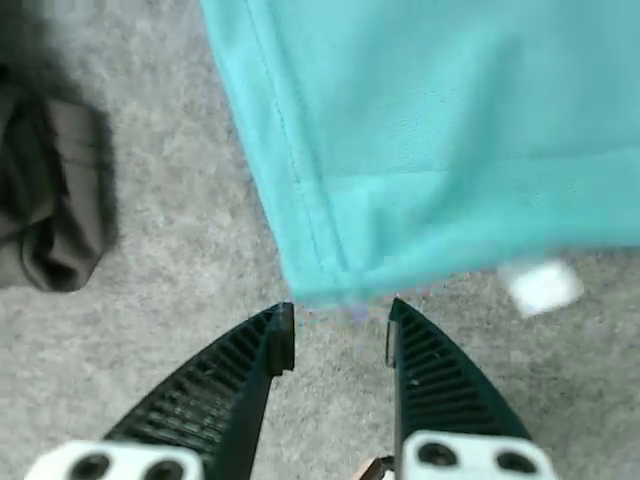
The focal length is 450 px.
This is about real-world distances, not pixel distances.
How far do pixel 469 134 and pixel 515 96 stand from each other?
0.057 ft

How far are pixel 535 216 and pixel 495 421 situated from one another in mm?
82

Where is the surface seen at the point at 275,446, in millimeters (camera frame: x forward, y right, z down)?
(196, -14, 90)

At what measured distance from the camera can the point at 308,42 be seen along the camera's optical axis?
13.1 cm

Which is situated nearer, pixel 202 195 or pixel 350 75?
pixel 350 75

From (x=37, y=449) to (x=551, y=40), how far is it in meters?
0.259

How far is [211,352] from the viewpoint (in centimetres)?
10.4

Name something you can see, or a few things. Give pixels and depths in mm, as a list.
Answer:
- dark grey shirt (50, 221): 149 mm
- white tag (540, 285): 164 mm

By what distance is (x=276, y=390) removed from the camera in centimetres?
18.7

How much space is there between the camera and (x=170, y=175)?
0.153m

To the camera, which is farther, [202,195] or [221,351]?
[202,195]

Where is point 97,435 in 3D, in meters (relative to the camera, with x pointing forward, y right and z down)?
(0.202, -0.094, 0.088)

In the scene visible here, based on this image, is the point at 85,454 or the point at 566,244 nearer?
the point at 85,454

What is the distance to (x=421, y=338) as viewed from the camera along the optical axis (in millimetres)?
110

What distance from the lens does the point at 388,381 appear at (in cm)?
18.5

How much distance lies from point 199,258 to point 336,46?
0.281 feet

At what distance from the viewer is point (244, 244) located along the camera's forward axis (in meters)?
0.162

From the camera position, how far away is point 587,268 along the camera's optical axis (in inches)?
6.35
